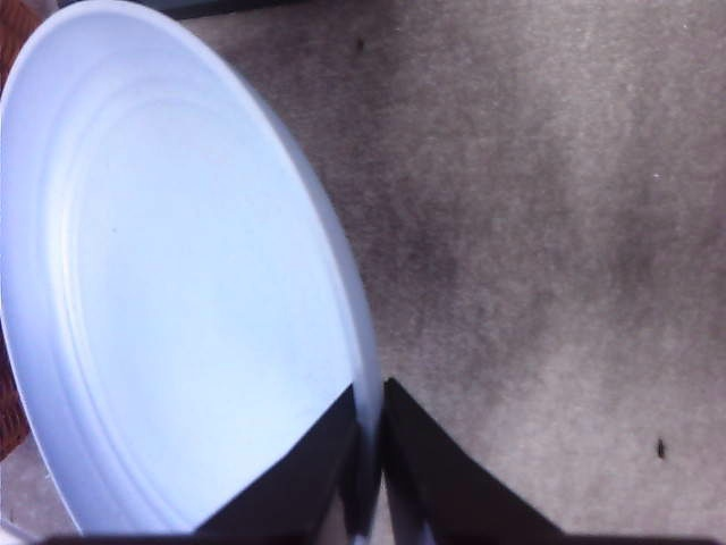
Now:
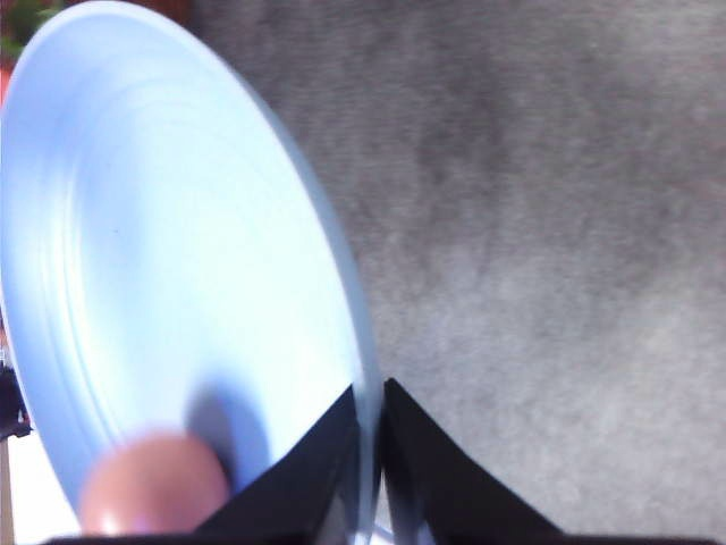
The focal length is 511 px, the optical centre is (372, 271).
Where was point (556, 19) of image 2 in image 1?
[380, 143]
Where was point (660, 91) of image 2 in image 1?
[467, 205]
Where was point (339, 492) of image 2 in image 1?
on the gripper
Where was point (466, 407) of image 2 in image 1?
hidden
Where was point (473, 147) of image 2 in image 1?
hidden
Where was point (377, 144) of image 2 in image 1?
hidden
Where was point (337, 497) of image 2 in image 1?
on the gripper
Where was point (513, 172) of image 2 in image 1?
hidden
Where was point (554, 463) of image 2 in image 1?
out of view
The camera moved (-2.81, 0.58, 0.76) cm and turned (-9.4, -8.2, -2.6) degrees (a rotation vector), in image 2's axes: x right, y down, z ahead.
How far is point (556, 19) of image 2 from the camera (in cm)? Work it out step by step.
Same point in image 1: (380, 143)
Lens distortion: small
With the camera's turn undone = (380, 143) rotated by (9.4, 8.2, 2.6) degrees = (465, 49)
Shift in x = 465 − 556 = -91 px
Pixels from centre = 465 − 372 = 93 px
Depth = (focal length × move right − pixels from centre × move ahead) / shift = (511 × (-2.81) − 93 × 0.76) / (-91) = (-1435.91 − 70.68) / (-91) = -1506.59 / (-91) = 16.6 cm
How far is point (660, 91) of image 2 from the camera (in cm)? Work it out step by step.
Same point in image 1: (467, 205)
Lens distortion: small
With the camera's turn undone = (467, 205) rotated by (9.4, 8.2, 2.6) degrees = (556, 119)
Shift in x = 556 − 660 = -104 px
Pixels from centre = 556 − 372 = 184 px
Depth = (focal length × move right − pixels from centre × move ahead) / shift = (511 × (-2.81) − 184 × 0.76) / (-104) = (-1435.91 − 139.84) / (-104) = -1575.75 / (-104) = 15.2 cm
